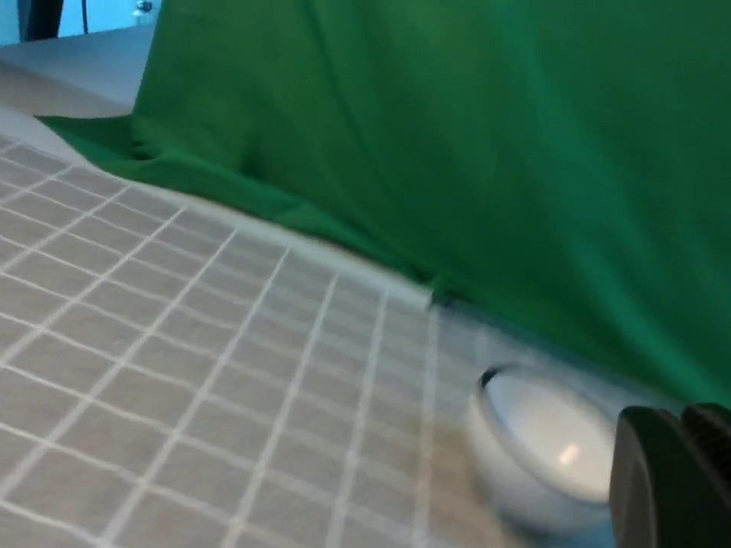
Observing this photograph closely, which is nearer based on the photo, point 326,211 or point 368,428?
point 368,428

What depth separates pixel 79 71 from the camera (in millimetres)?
793

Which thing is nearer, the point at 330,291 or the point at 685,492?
the point at 685,492

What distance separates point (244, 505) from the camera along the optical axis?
0.331 meters

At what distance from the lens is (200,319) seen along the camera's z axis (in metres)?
0.453

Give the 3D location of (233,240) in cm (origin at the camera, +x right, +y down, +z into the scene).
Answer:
(-11.0, -2.8, 58.1)

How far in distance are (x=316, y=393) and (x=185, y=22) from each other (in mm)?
360

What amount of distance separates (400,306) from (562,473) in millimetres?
226

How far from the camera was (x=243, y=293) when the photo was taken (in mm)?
507

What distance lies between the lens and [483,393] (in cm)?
43.0

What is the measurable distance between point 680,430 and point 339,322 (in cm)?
44.1

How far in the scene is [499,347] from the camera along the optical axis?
633mm

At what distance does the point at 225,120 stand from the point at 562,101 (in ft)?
0.983

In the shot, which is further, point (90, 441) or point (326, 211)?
point (326, 211)

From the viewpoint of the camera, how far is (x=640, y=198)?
0.614 metres

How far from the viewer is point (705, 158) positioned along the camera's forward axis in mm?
592

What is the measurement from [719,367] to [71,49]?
815mm

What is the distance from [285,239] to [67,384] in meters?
0.302

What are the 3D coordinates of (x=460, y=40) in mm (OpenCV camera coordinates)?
(81, -200, 588)

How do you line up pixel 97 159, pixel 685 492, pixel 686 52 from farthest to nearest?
1. pixel 97 159
2. pixel 686 52
3. pixel 685 492

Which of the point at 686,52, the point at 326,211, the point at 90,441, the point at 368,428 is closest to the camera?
the point at 90,441

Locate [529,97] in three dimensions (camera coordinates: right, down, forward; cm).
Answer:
(14.3, -15.4, 59.4)

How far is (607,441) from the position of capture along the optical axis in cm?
44.6
